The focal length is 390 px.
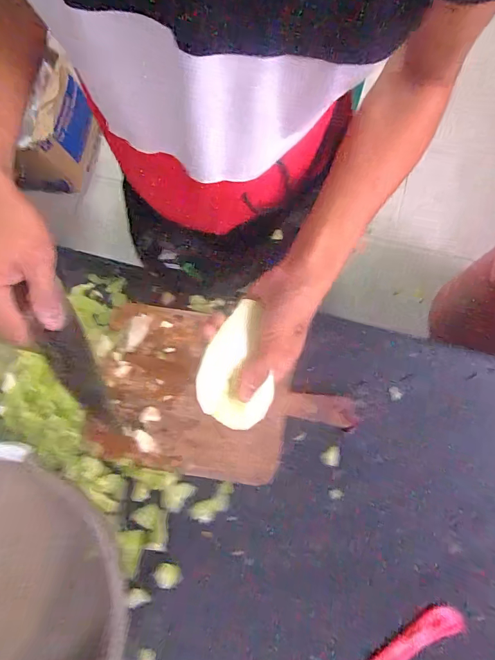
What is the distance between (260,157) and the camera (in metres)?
0.326

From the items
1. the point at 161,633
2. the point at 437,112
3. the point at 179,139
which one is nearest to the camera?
the point at 179,139

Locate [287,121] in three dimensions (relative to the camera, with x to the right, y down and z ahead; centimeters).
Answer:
(3.2, -16.5, 29.3)

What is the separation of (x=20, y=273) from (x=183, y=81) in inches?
7.54

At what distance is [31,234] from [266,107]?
210 millimetres

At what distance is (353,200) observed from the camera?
0.356 metres

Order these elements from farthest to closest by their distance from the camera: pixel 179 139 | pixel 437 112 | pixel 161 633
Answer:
1. pixel 161 633
2. pixel 437 112
3. pixel 179 139

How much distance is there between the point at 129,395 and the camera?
0.610 metres

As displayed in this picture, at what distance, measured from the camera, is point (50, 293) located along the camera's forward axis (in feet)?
1.093

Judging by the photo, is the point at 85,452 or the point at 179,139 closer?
the point at 179,139

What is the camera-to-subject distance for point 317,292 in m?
0.361

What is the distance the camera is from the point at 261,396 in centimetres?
36.3

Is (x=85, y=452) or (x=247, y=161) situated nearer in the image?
(x=247, y=161)

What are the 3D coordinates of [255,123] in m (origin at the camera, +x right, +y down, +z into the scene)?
(0.006, -0.160, 0.287)

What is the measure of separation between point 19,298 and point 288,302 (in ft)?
0.718

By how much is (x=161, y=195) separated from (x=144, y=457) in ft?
1.243

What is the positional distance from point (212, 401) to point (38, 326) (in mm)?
153

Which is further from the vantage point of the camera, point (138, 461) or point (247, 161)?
point (138, 461)

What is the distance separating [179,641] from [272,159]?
24.72 inches

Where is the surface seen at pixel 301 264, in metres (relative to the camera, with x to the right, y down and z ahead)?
(0.052, -0.063, 0.365)

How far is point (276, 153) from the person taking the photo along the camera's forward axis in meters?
0.329

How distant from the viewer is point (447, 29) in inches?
11.35

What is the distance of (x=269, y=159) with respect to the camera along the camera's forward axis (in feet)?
1.090
